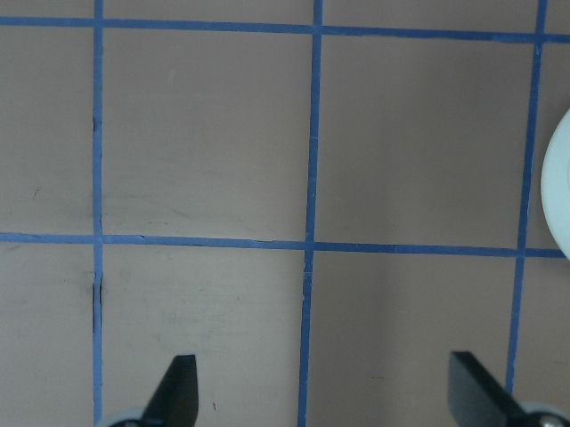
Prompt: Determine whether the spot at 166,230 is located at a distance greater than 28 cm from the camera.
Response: Yes.

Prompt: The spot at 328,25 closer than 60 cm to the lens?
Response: Yes.

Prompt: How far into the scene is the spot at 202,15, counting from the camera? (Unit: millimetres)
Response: Roughly 450 mm.

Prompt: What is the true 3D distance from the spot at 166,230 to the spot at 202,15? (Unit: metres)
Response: Roughly 0.242 m.

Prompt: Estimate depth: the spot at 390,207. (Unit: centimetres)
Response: Roughly 46.5 cm.

